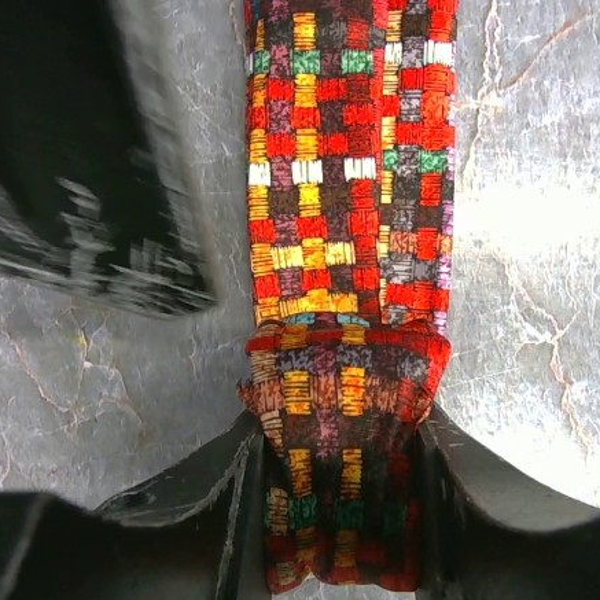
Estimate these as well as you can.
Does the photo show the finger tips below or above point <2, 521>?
above

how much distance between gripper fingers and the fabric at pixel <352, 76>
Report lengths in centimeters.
8.6 centimeters

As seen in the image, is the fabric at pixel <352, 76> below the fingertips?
no

